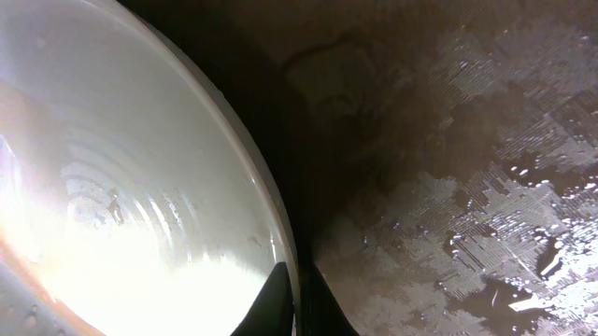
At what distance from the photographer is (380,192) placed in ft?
0.27

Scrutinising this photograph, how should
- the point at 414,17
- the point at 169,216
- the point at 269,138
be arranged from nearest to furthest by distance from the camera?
the point at 414,17 < the point at 269,138 < the point at 169,216

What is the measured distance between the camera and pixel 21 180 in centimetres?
12.9

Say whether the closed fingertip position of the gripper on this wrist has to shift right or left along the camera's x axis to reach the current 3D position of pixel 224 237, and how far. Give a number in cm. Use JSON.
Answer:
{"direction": "left", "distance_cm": 2.5}

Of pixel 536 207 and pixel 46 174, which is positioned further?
pixel 46 174

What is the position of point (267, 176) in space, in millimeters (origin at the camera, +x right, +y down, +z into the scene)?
(-8, 3, 89)

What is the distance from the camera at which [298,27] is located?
2.92 inches

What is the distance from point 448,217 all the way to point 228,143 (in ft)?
0.21

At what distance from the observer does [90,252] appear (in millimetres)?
132

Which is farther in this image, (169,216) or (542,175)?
(169,216)

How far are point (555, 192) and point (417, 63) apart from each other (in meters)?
0.04

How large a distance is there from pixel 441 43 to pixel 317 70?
2.9cm

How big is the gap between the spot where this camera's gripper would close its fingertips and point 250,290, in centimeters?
2.2

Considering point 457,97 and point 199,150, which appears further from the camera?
point 199,150

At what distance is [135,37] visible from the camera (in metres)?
0.09

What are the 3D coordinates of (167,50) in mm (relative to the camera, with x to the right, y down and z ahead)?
(-36, -33, 85)

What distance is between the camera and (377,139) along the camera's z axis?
3.04 inches

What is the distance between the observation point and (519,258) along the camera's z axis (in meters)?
0.08

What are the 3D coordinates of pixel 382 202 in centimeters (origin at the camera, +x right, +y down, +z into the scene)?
(2.4, 1.0, 8.3)

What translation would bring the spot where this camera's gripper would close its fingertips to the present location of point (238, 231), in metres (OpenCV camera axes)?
(-0.019, -0.013, 0.007)

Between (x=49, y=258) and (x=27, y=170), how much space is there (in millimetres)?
47

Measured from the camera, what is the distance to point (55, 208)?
13.0cm

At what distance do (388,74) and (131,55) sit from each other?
0.07 m

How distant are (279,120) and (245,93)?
0.041 feet

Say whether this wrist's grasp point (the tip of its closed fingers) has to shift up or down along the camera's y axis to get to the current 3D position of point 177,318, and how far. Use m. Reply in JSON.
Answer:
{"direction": "down", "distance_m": 0.028}

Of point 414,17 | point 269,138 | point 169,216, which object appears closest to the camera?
point 414,17

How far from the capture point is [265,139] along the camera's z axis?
8.8 cm
